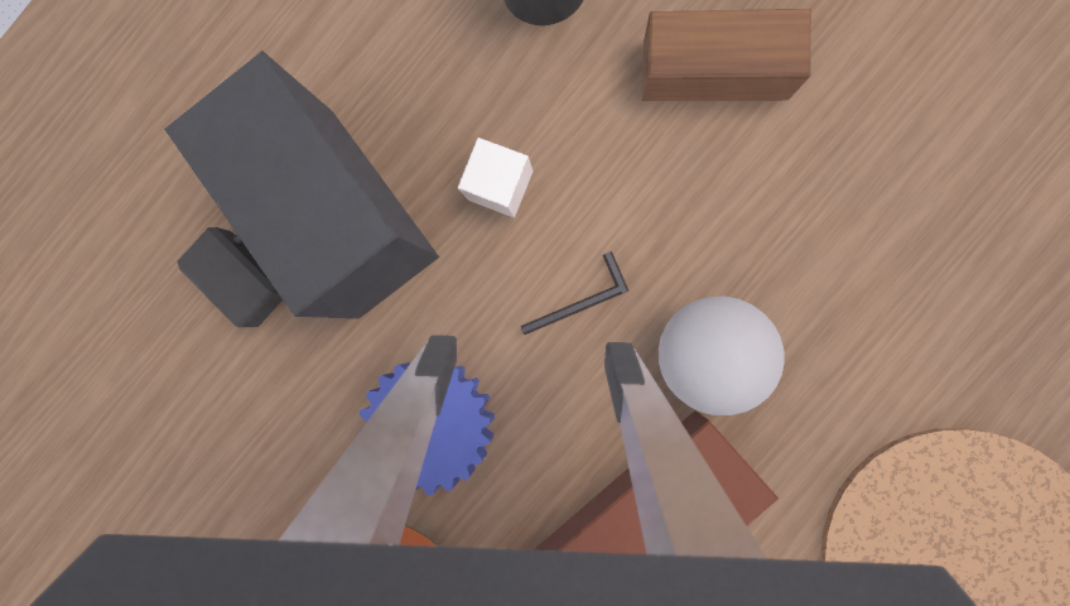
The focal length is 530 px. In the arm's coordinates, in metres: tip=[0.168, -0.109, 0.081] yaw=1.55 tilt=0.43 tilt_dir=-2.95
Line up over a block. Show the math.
Block: at (496, 177)
Where the gripper would land: (545, 344)
Offset right in the picture ≈ -0.019 m
Offset up in the picture ≈ 0.064 m
Picture right, in the arm's axes = (cos(yaw), sin(yaw)) = (cos(1.55), sin(1.55)) = (0.021, 1.000)
Picture up, in the arm's axes = (-sin(yaw), cos(yaw)) = (-1.000, 0.021)
Move = offset right · picture right + offset up · picture up = -0.019 · (0.021, 1.000) + 0.064 · (-1.000, 0.021) = (-0.064, -0.018) m
Goal = tip + move = (0.168, -0.109) + (-0.064, -0.018) = (0.104, -0.127) m
Length of the move = √((-0.064)² + (-0.018)²) = 0.066 m
Lined up before the move (within 0.02 m)? 0.066 ≥ 0.02, so no
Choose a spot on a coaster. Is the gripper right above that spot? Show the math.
Coaster: at (960, 515)
Where the gripper would land: (545, 344)
Offset right in the picture ≈ 0.159 m
Offset up in the picture ≈ -0.057 m
Picture right, in the arm's axes = (cos(yaw), sin(yaw)) = (cos(1.55), sin(1.55)) = (0.021, 1.000)
Picture up, in the arm's axes = (-sin(yaw), cos(yaw)) = (-1.000, 0.021)
Move = offset right · picture right + offset up · picture up = 0.159 · (0.021, 1.000) + (-0.057) · (-1.000, 0.021) = (0.060, 0.158) m
Goal = tip + move = (0.168, -0.109) + (0.060, 0.158) = (0.228, 0.049) m
Length of the move = √(0.060² + 0.158²) = 0.169 m
Lined up (within 0.02 m)? 0.169 ≥ 0.02, so no
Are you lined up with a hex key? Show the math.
Hex key: at (586, 302)
Where the gripper would land: (545, 344)
Offset right in the picture ≈ 0.017 m
Offset up in the picture ≈ 0.017 m
Picture right, in the arm's axes = (cos(yaw), sin(yaw)) = (cos(1.55), sin(1.55)) = (0.021, 1.000)
Picture up, in the arm's axes = (-sin(yaw), cos(yaw)) = (-1.000, 0.021)
Move = offset right · picture right + offset up · picture up = 0.017 · (0.021, 1.000) + 0.017 · (-1.000, 0.021) = (-0.017, 0.017) m
Goal = tip + move = (0.168, -0.109) + (-0.017, 0.017) = (0.151, -0.092) m
Length of the move = √((-0.017)² + 0.017²) = 0.024 m
Lined up (within 0.02 m)? 0.024 ≥ 0.02, so no
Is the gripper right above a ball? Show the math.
Ball: at (721, 355)
Where the gripper would land: (545, 344)
Offset right in the picture ≈ 0.061 m
Offset up in the picture ≈ 0.000 m
Picture right, in the arm's axes = (cos(yaw), sin(yaw)) = (cos(1.55), sin(1.55)) = (0.021, 1.000)
Picture up, in the arm's axes = (-sin(yaw), cos(yaw)) = (-1.000, 0.021)
Move = offset right · picture right + offset up · picture up = 0.061 · (0.021, 1.000) + 0.000 · (-1.000, 0.021) = (0.001, 0.061) m
Goal = tip + move = (0.168, -0.109) + (0.001, 0.061) = (0.169, -0.048) m
Length of the move = √(0.001² + 0.061²) = 0.061 m
Lined up (within 0.02 m)? 0.061 ≥ 0.02, so no
